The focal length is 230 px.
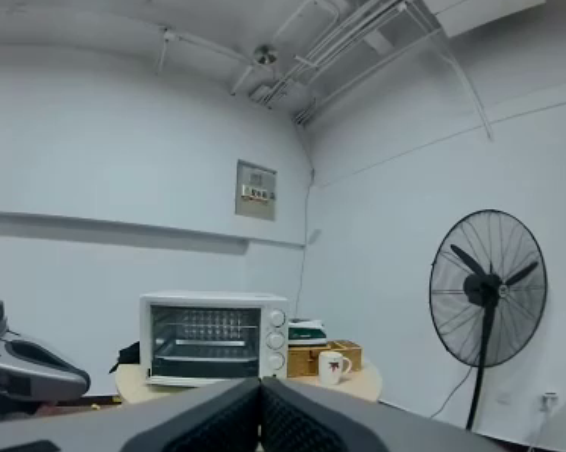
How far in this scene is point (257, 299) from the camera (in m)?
0.61

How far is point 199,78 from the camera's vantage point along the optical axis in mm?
2154

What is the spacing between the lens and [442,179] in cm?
154.8

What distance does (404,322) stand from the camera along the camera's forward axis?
1.56 meters

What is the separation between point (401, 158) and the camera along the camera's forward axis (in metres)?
1.85

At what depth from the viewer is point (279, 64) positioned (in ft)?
7.21

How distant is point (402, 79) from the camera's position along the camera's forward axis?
189.4 cm

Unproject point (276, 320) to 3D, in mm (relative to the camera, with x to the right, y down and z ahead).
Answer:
(-14, 261, 597)

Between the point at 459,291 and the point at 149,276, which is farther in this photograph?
the point at 149,276

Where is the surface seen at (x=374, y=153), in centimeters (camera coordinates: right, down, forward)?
(84.0, -67.8, 208.3)

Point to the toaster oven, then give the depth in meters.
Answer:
[211,337], 0.776 meters

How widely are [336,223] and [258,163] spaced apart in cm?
100.3

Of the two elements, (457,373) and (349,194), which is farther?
(349,194)

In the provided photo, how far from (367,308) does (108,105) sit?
2818 mm

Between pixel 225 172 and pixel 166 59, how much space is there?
130.9 centimetres

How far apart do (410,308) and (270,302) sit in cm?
141.7

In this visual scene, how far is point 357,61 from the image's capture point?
218.7 cm

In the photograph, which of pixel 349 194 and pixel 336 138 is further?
pixel 336 138
